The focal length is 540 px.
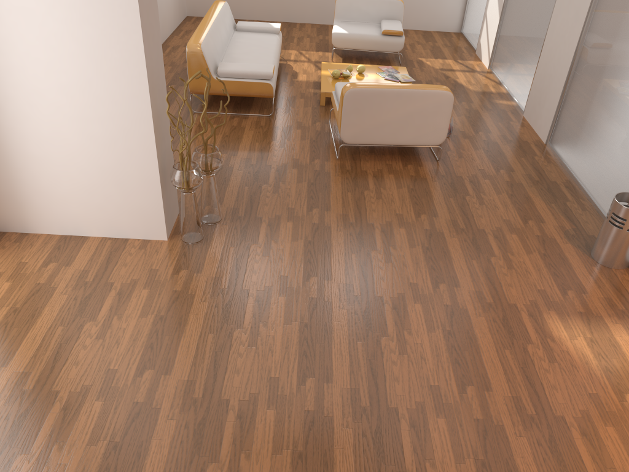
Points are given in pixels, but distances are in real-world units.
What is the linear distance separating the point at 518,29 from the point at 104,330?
18.0ft

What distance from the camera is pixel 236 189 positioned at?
13.8 ft

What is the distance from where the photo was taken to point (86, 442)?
2.36 m

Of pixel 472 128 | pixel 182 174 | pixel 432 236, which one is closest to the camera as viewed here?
pixel 182 174

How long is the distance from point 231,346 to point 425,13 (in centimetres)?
716

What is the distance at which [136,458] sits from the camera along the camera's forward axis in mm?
2313

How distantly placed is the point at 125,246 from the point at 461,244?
2.24 metres

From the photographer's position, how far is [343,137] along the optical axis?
14.9 ft

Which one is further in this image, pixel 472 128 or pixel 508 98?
pixel 508 98

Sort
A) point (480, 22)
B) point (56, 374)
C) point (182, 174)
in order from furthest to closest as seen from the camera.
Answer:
point (480, 22), point (182, 174), point (56, 374)

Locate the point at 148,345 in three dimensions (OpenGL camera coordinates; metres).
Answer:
(-0.87, -0.57, -2.84)

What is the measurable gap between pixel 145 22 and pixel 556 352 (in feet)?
9.30

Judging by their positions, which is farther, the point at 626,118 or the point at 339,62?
the point at 339,62

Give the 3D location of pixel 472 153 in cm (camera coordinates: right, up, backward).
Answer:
(143, 74, -495)

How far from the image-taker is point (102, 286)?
3194mm

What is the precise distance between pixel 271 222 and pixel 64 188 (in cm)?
134

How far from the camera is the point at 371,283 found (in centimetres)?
336

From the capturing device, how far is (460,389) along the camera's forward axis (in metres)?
2.71

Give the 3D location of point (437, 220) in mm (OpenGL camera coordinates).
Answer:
(902, 115, -3992)

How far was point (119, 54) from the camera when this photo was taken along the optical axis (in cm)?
291

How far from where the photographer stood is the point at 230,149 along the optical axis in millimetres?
4763

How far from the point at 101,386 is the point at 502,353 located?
6.77 ft

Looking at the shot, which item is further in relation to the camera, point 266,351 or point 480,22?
point 480,22
